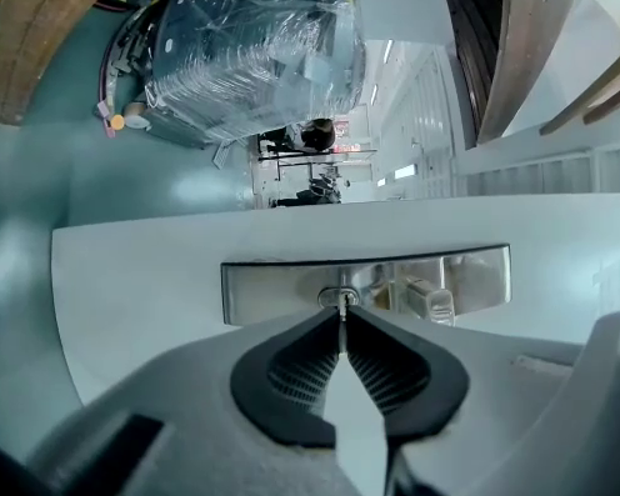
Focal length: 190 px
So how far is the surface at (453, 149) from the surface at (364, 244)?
~268.5 cm
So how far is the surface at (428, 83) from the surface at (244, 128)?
~307.8 cm
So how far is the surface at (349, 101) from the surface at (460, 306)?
~88.3 cm
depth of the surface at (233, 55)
~38.8 cm
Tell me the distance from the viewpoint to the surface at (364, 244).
~17.5 cm
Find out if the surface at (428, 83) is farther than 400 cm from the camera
no
